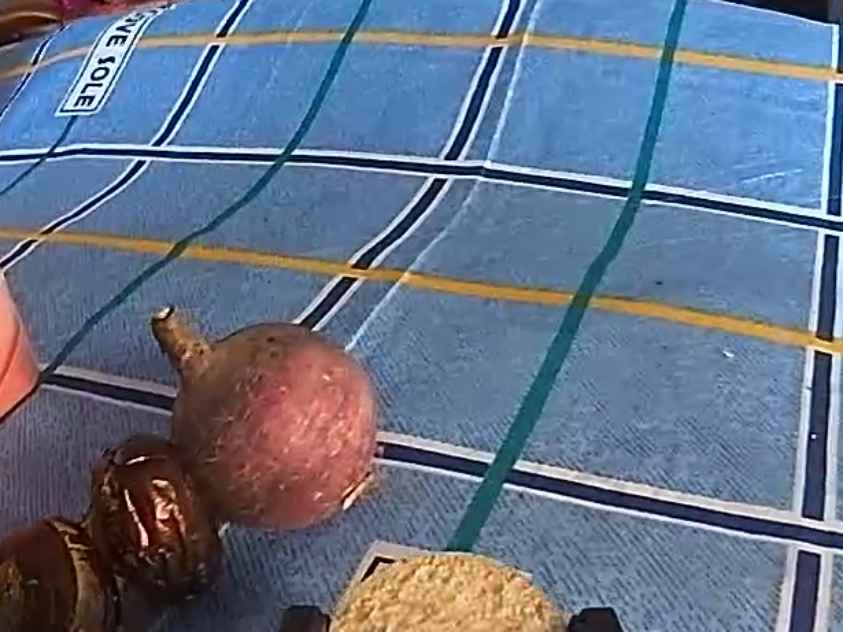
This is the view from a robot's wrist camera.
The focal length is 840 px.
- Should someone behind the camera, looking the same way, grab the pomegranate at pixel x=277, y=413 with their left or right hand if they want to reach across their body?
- Right.
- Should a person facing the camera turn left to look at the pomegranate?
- No.
